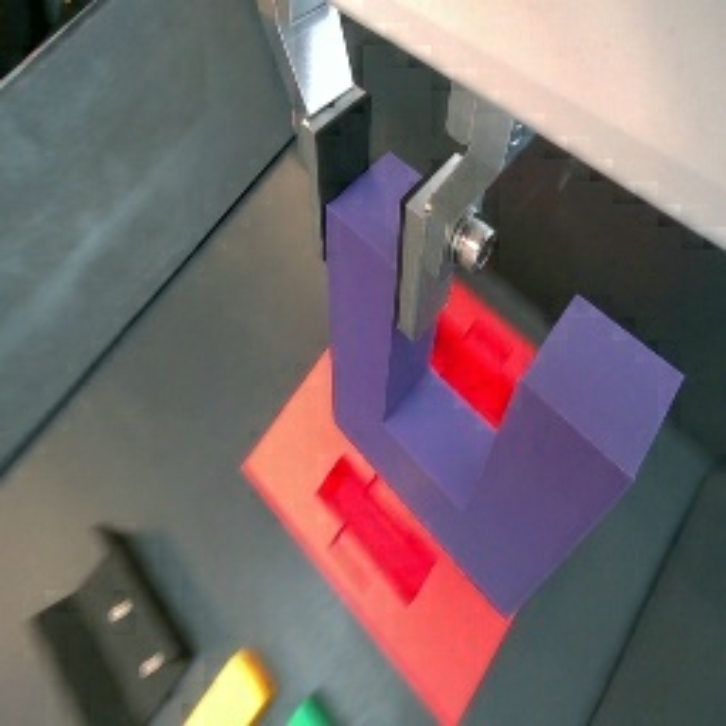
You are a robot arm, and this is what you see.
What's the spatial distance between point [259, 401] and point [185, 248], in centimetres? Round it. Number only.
18

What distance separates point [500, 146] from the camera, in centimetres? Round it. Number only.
10

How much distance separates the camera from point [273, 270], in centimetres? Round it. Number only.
52

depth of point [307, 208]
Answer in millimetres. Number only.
544

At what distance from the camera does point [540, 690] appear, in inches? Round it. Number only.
14

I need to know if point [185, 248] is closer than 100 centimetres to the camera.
Yes

